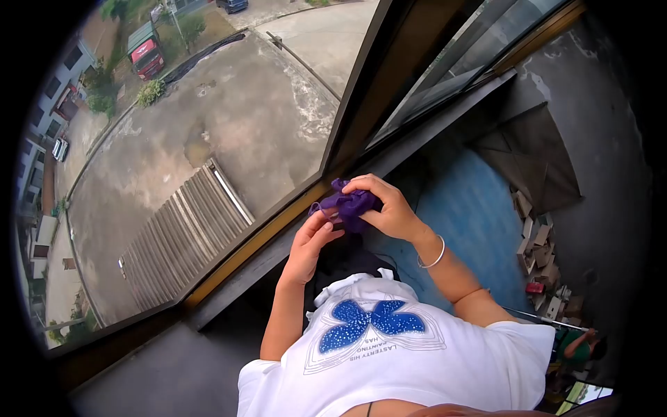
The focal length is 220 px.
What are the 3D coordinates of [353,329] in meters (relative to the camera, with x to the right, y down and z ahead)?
(0.016, 0.151, 0.272)

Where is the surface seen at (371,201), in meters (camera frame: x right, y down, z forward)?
(0.044, -0.029, 0.318)

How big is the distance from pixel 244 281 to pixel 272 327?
13.80 inches

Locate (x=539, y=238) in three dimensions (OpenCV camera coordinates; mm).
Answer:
(2496, 210, 1848)

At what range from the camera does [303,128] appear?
17.065ft

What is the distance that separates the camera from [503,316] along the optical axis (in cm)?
23.2

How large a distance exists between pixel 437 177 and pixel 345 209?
1.555 metres

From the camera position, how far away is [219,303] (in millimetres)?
597

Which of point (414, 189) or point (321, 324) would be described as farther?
point (414, 189)

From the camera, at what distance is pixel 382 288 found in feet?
1.383

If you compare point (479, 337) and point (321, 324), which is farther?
point (321, 324)

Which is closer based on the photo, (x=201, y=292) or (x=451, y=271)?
(x=451, y=271)

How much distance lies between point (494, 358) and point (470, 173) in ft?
6.730

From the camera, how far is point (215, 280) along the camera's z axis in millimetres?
582

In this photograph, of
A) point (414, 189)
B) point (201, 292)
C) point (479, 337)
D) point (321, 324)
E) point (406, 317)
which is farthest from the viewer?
point (414, 189)

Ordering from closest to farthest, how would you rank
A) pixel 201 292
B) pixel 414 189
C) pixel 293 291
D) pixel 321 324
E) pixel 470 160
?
pixel 321 324
pixel 293 291
pixel 201 292
pixel 414 189
pixel 470 160

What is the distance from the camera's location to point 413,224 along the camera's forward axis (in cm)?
32.7

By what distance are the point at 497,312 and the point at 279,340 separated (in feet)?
1.240

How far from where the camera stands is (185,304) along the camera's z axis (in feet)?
1.764

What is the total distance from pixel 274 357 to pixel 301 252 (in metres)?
0.213

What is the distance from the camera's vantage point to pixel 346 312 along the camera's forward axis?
1.055ft

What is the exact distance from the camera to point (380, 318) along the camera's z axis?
282 millimetres

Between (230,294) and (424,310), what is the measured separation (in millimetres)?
609
